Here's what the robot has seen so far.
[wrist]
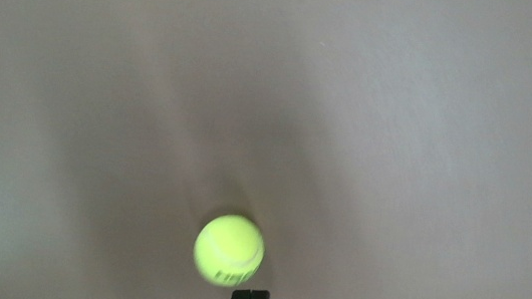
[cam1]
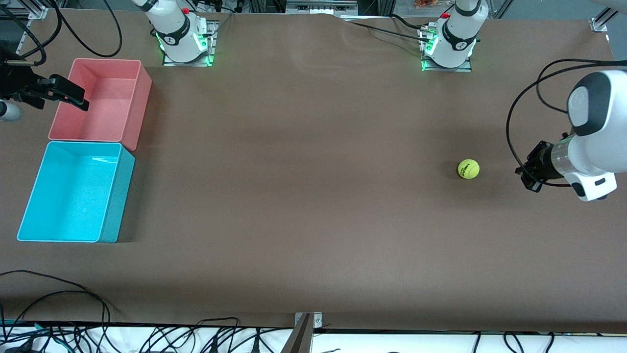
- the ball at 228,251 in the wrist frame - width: 6.8 cm
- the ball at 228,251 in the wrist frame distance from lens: 34.3 cm
